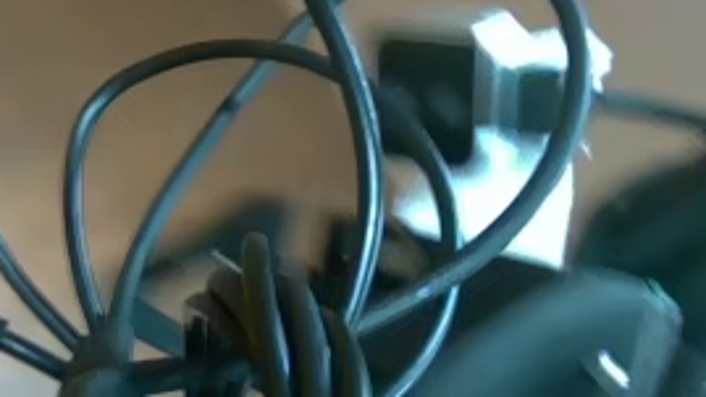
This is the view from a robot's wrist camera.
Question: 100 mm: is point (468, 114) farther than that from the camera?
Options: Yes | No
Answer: Yes

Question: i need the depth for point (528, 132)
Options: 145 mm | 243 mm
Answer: 243 mm

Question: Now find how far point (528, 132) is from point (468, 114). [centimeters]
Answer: 1.7 cm

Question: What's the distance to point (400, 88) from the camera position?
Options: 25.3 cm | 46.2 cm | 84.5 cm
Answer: 25.3 cm

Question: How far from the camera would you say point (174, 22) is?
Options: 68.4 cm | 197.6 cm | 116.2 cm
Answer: 68.4 cm

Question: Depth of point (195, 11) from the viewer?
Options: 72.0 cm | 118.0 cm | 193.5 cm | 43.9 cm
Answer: 72.0 cm

